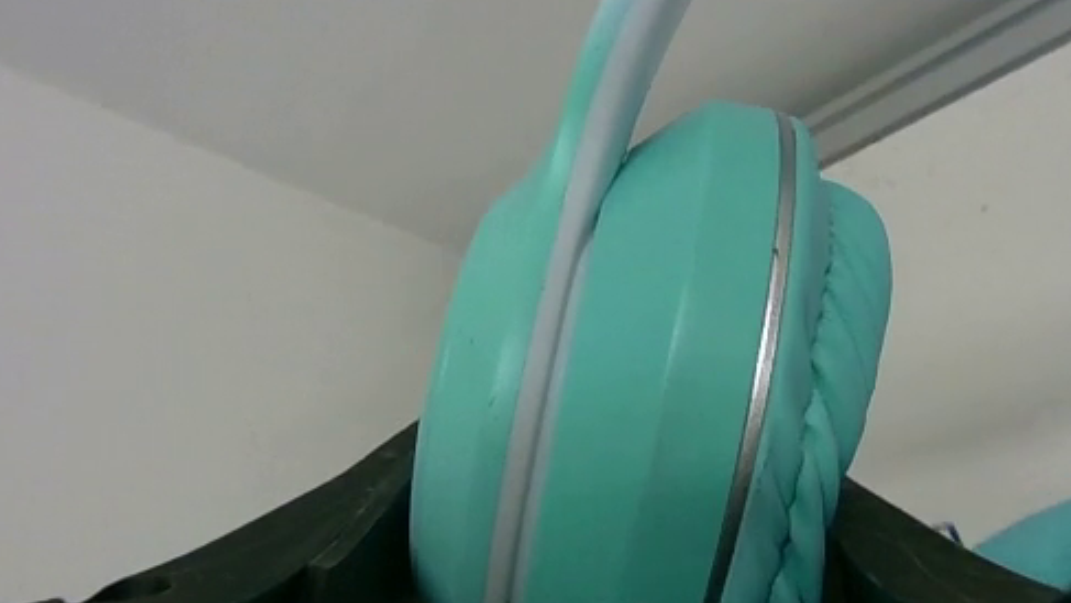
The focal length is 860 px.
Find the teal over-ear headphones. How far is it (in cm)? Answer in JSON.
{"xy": [652, 390], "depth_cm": 8.8}
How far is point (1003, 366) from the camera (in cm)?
44.2
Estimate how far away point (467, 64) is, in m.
0.569
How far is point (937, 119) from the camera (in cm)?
51.0
